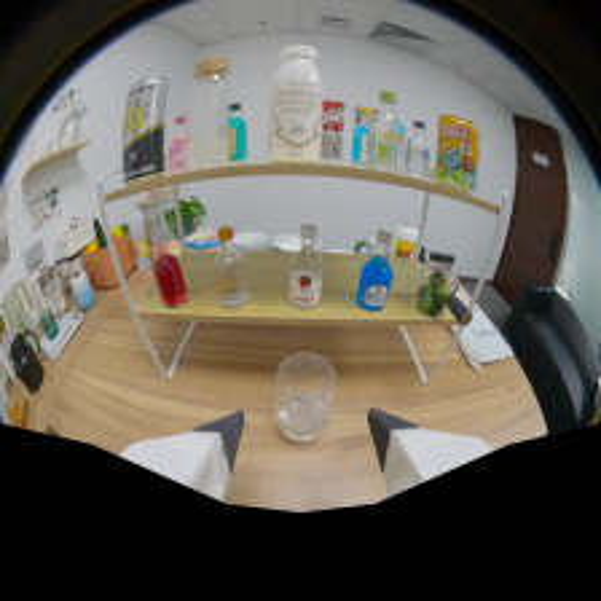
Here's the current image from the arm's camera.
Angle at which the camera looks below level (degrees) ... 35
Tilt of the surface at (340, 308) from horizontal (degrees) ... 1
